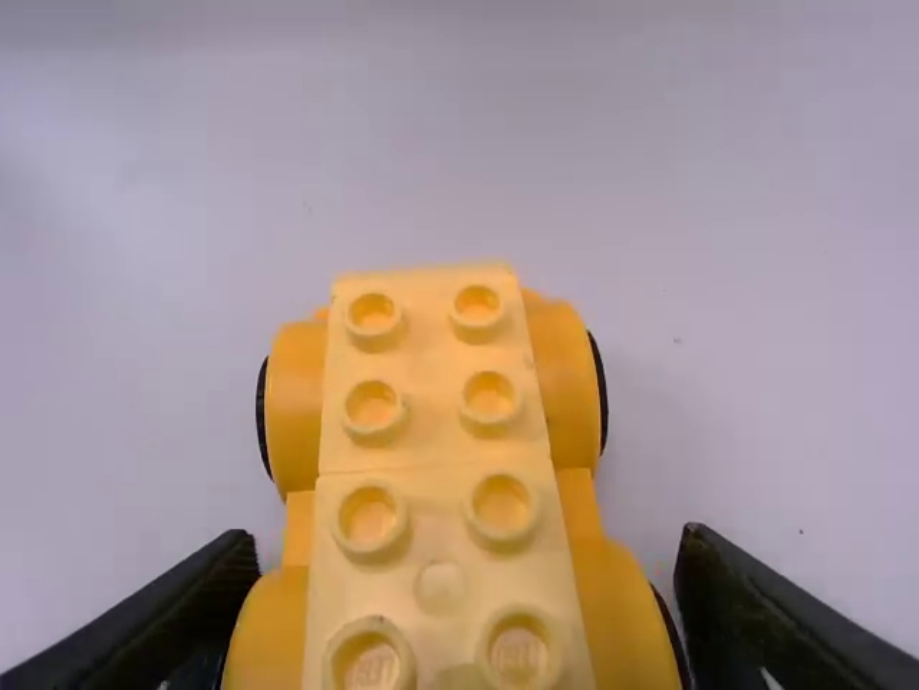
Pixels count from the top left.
fingertips → the yellow car near (x=432, y=433) ... 3 cm.
